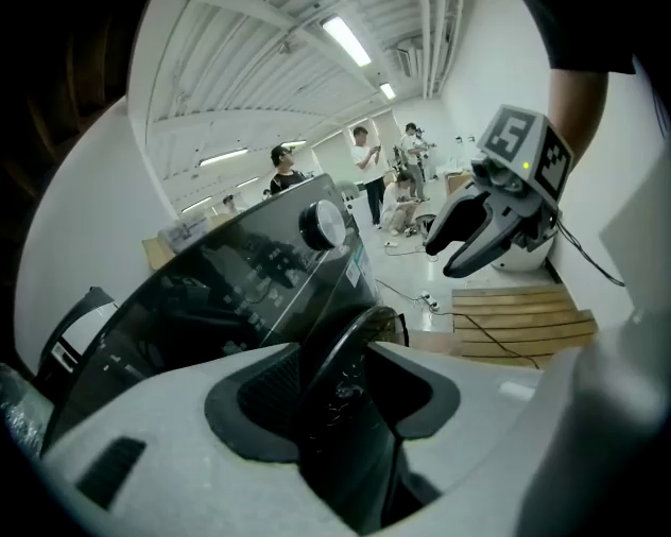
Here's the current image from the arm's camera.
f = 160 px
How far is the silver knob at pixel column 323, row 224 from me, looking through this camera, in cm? About 18.6cm.
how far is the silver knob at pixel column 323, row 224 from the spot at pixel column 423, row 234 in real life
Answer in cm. About 215.5cm.
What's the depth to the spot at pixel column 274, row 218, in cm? About 14.6cm.
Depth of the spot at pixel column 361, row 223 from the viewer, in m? About 3.028m.
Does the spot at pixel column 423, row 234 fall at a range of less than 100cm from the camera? No.
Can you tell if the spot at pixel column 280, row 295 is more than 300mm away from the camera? No.
